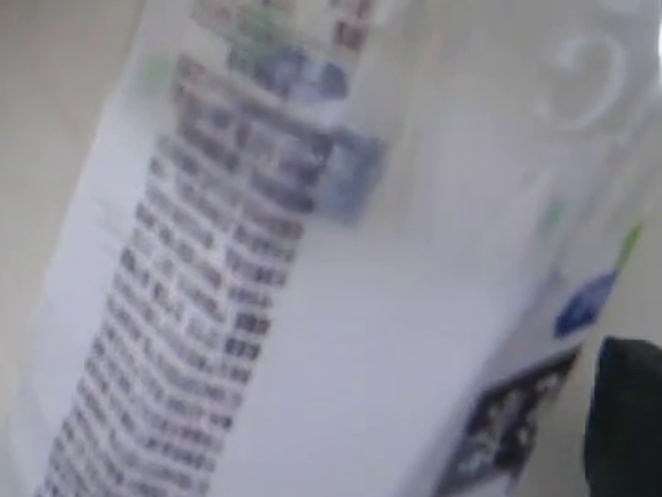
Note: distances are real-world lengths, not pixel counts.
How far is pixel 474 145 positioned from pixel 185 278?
1.19 inches

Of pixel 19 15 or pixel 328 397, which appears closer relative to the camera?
pixel 328 397

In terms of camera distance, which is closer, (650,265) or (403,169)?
(403,169)

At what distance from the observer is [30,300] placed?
163 mm

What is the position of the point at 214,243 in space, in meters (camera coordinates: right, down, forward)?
(-0.011, 0.000, 0.085)

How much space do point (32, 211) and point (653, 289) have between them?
4.08 inches

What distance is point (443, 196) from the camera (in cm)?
8.4

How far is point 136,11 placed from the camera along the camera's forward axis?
0.453 ft

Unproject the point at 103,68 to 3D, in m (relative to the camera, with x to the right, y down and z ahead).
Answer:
(-0.037, -0.029, 0.143)

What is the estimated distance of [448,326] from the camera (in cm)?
8.6

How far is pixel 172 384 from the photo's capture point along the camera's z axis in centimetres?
9.0

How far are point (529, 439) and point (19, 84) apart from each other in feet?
0.318

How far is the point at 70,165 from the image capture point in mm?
151

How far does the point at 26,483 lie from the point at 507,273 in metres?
0.063

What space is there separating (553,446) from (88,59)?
10.2 cm

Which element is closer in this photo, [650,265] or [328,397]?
[328,397]

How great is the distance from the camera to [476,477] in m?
0.101

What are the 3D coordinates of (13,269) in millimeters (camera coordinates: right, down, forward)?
(-58, 4, 161)

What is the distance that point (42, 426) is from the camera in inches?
4.17

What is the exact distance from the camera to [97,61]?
14.2cm
